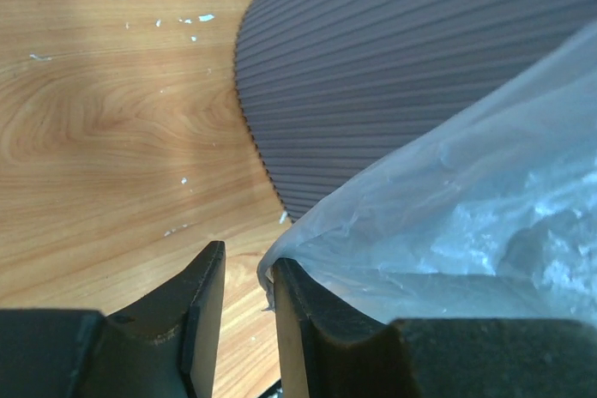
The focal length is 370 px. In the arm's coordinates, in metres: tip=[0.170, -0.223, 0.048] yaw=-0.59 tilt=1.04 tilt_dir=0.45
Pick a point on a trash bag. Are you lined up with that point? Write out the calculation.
Trash bag: pixel (459, 232)
Going straight down, the gripper lands at: (192, 243)
Gap right in the picture ≈ 0.033 m
Gap up in the picture ≈ 0.014 m
Picture right, in the arm's axes = (cos(yaw), sin(yaw)) = (cos(-0.59), sin(-0.59)) = (0.831, -0.556)
Picture up, in the arm's axes = (-sin(yaw), cos(yaw)) = (0.556, 0.831)
Move = gap right × picture right + gap up × picture up = 0.033 × (0.831, -0.556) + 0.014 × (0.556, 0.831) = (0.035, -0.007) m
New position = tip + move = (0.170, -0.223) + (0.035, -0.007) = (0.205, -0.230) m
Distance to move = √(0.035² + (-0.007)²) = 0.036 m
Lined up (within 0.02 m)? 0.036 ≥ 0.02, so no
